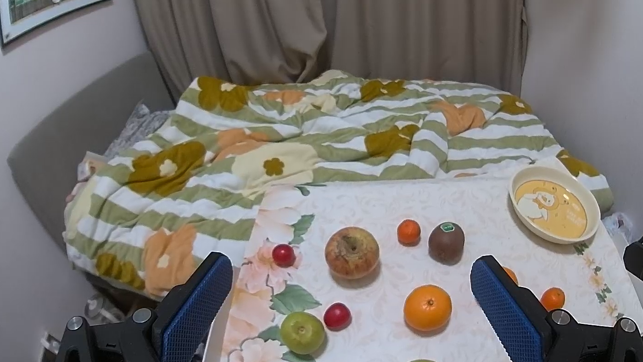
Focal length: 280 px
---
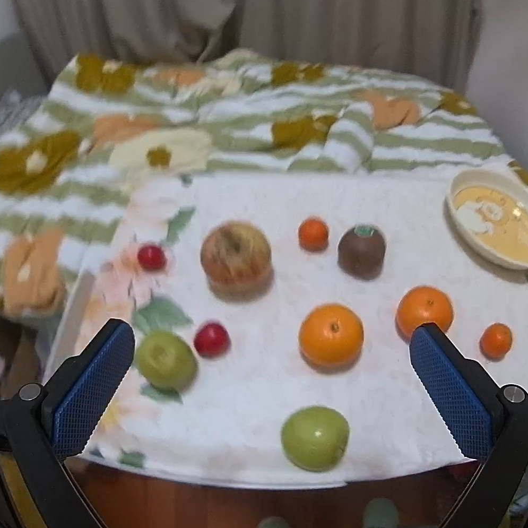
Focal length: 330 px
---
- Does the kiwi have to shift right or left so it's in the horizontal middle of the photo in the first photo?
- left
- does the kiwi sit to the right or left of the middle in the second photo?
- right
